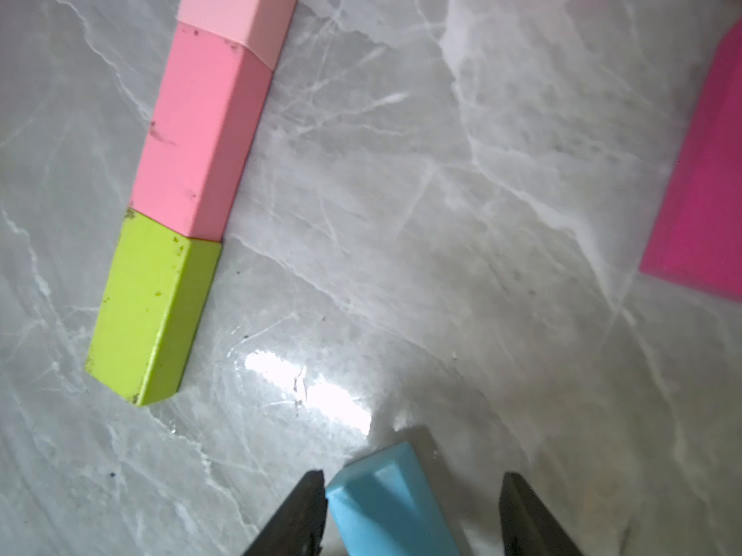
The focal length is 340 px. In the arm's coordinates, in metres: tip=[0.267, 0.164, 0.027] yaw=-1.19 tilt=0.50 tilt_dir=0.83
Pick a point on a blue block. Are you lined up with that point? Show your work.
Blue block: pixel (401, 545)
Going straight down, the gripper lands at: (420, 480)
Error right in the image ≈ -0.004 m
Error up in the image ≈ -0.017 m
Image right, in the arm's axes = (cos(yaw), sin(yaw)) = (cos(-1.19), sin(-1.19)) = (0.372, -0.928)
Image up, in the arm's axes = (-sin(yaw), cos(yaw)) = (0.928, 0.372)
Move = error right * image right + error up * image up = -0.004 * (0.372, -0.928) + (-0.017) * (0.928, 0.372) = (-0.017, -0.003) m
Goal = tip + move = (0.267, 0.164) + (-0.017, -0.003) = (0.250, 0.161) m
Length of the move = sqrt((-0.017)^2 + (-0.003)^2) = 0.017 m
Lined up (within 0.02 m)? 0.017 < 0.02, so yes
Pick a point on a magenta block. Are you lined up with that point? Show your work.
Magenta block: pixel (214, 88)
Going straight down, the gripper lands at: (420, 480)
Error right in the image ≈ -0.067 m
Error up in the image ≈ 0.113 m
Image right, in the arm's axes = (cos(yaw), sin(yaw)) = (cos(-1.19), sin(-1.19)) = (0.372, -0.928)
Image up, in the arm's axes = (-sin(yaw), cos(yaw)) = (0.928, 0.372)
Move = error right * image right + error up * image up = -0.067 * (0.372, -0.928) + 0.113 * (0.928, 0.372) = (0.080, 0.104) m
Goal = tip + move = (0.267, 0.164) + (0.080, 0.104) = (0.347, 0.268) m
Length of the move = sqrt(0.080^2 + 0.104^2) = 0.131 m
Lined up (within 0.02 m)? 0.131 >= 0.02, so no
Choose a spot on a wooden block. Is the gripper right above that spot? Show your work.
Wooden block: pixel (164, 266)
Going straight down, the gripper lands at: (420, 480)
Error right in the image ≈ -0.089 m
Error up in the image ≈ 0.060 m
Image right, in the arm's axes = (cos(yaw), sin(yaw)) = (cos(-1.19), sin(-1.19)) = (0.372, -0.928)
Image up, in the arm's axes = (-sin(yaw), cos(yaw)) = (0.928, 0.372)
Move = error right * image right + error up * image up = -0.089 * (0.372, -0.928) + 0.060 * (0.928, 0.372) = (0.023, 0.105) m
Goal = tip + move = (0.267, 0.164) + (0.023, 0.105) = (0.290, 0.269) m
Length of the move = sqrt(0.023^2 + 0.105^2) = 0.107 m
Lined up (within 0.02 m)? 0.107 >= 0.02, so no
